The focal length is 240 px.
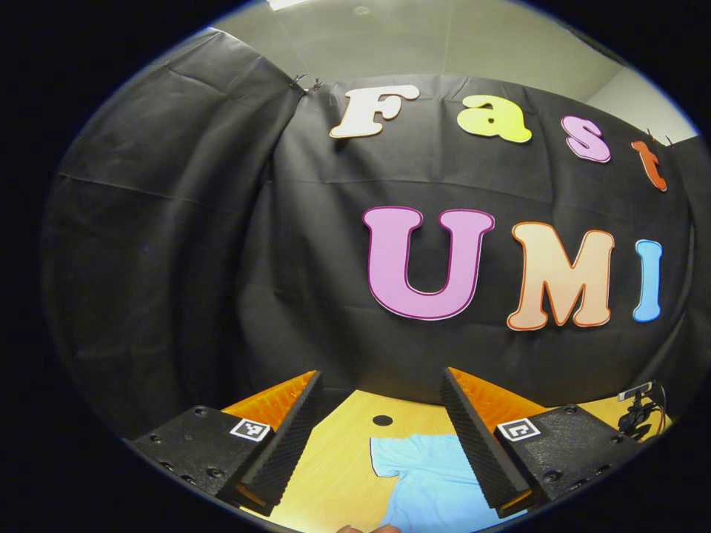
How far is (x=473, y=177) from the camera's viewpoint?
51.1 cm

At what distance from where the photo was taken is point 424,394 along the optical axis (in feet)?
1.861

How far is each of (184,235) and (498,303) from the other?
0.801 m

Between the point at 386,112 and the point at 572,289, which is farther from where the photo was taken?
the point at 386,112

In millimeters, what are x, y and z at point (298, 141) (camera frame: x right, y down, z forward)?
(-220, -513, 733)

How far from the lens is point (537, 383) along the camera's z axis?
42.5 cm

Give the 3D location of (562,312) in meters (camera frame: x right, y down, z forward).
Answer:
(0.497, 0.129, 0.401)

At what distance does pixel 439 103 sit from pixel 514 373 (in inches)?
38.49

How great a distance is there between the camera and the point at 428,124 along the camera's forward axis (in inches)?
22.96

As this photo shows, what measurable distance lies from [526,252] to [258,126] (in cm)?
95.0

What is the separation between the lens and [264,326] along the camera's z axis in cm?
68.3

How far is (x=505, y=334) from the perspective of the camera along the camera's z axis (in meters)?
0.469

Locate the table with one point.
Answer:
(326,474)

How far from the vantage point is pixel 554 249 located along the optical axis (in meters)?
0.415

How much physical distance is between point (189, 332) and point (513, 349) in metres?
0.856

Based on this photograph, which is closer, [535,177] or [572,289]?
[572,289]

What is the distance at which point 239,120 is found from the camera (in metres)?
0.579

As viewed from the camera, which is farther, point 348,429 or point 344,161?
point 344,161
